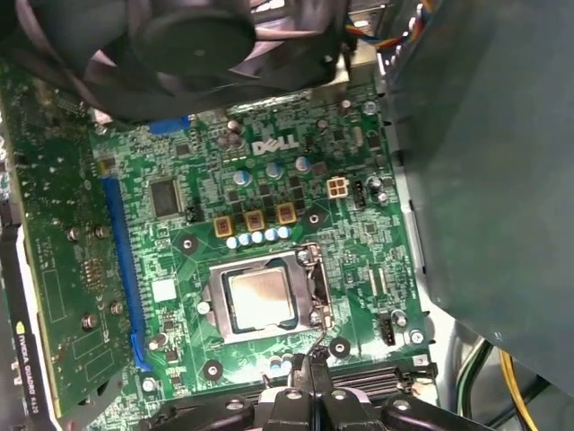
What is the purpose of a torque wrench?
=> To tighten fasteners to a specified torque.
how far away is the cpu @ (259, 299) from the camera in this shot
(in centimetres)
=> roughly 19.9 cm
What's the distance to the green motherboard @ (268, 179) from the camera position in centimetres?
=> roughly 20.6 cm
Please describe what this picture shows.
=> The picture shows the inside of a computer, with a green circuit board, an exposed processor in a metal frame, a dark fan at the top and a black gripper at the bottom edge.
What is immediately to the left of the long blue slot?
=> A green circuit card is to the left of the long blue slot.
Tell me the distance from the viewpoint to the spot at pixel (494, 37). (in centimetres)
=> roughly 9.9 cm
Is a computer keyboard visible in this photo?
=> No, there is none.
